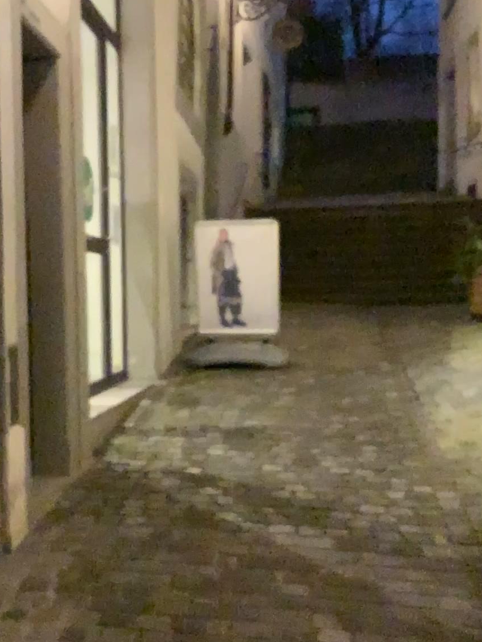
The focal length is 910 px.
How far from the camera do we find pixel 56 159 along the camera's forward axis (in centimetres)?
419

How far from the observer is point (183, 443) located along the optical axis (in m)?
4.68

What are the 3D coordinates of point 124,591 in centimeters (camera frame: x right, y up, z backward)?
(-37, -86, -286)

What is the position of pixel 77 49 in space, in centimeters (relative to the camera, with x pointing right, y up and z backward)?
(-84, 140, -466)

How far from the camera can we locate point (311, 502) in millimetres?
3808

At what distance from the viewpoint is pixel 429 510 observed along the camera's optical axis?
372 centimetres

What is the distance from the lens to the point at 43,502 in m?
3.68

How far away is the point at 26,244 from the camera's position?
3.79m

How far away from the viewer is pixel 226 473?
13.8 ft

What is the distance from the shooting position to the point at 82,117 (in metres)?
4.70

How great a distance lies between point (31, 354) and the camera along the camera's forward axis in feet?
12.9

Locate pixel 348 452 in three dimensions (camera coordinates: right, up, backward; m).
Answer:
(0.54, -0.66, -4.59)
